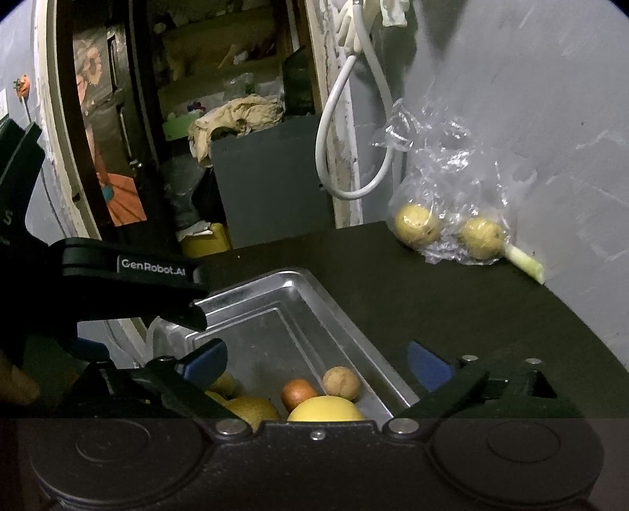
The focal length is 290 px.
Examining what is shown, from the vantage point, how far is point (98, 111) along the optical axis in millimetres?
1005

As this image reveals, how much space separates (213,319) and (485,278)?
322mm

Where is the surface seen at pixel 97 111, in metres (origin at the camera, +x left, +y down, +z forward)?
(1.141, -0.828, 1.004)

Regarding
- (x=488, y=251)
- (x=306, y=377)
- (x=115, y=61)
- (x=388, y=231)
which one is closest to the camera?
(x=306, y=377)

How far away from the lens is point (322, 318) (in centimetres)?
29.0

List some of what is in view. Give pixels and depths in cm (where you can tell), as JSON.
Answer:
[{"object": "crumpled clear plastic bag", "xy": [440, 185]}, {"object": "matte black table", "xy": [433, 299], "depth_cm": 30.1}]

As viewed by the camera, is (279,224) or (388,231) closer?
(388,231)

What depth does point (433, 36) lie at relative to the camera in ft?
1.060

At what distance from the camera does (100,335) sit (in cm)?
75.4

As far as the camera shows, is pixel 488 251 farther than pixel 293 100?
No

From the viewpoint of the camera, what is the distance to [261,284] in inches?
13.25

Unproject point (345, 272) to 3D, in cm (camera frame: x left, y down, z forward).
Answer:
(-3.1, 0.0, 36.4)

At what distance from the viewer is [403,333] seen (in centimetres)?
26.7

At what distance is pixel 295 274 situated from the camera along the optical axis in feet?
1.118

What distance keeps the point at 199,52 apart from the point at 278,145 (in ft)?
3.693

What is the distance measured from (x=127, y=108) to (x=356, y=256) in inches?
54.78

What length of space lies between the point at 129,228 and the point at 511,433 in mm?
1760

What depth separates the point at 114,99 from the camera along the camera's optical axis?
38.57 inches
